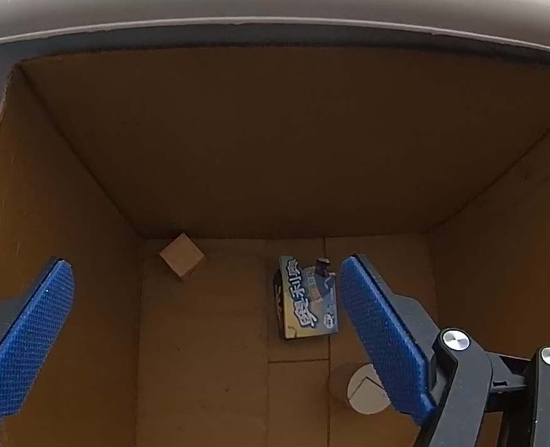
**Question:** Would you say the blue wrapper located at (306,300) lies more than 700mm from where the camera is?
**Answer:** no

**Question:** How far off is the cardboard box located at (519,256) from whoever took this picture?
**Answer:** Somewhere near 287mm.

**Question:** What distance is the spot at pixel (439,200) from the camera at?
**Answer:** Roughly 346mm from the viewpoint.

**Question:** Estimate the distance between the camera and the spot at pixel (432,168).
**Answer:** The depth is 277mm.

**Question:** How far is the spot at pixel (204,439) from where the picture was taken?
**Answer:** It's about 357mm away.

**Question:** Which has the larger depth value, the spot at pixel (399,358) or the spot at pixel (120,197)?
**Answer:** I think the spot at pixel (120,197).

